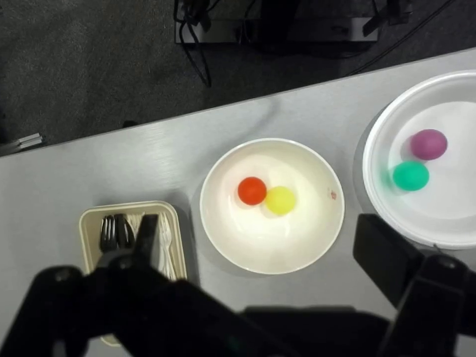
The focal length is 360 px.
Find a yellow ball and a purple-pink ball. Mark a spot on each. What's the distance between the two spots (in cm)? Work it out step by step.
Yellow ball: at (282, 201), depth ≈ 48.9 cm
Purple-pink ball: at (429, 144), depth ≈ 45.3 cm
Difference in the image plane ≈ 18.8 cm
Depth difference = 48.9 - 45.3 = 3.6 cm
Straight-line distance = √(difference in the image plane² + depth difference²) = √(18.8² + 3.6²) = 19.1 cm
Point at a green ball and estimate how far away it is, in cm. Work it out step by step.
Location: (411, 175)
Opposite edges: (410, 160), (410, 191)
Size in pixels = 191 - 160 = 31 px
Real size ≈ 3.9 cm
Depth = focal length · real size / size in pixels = 360 · 3.9 / 31 = 45.3 cm
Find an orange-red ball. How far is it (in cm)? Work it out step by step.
Location: (252, 190)
Opposite edges: (237, 191), (267, 191)
Size in pixels = 267 - 237 = 30 px
Real size ≈ 3.9 cm
Depth = focal length · real size / size in pixels = 360 · 3.9 / 30 = 46.8 cm
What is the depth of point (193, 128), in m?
0.54
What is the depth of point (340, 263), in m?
0.53
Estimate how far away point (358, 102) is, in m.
0.49
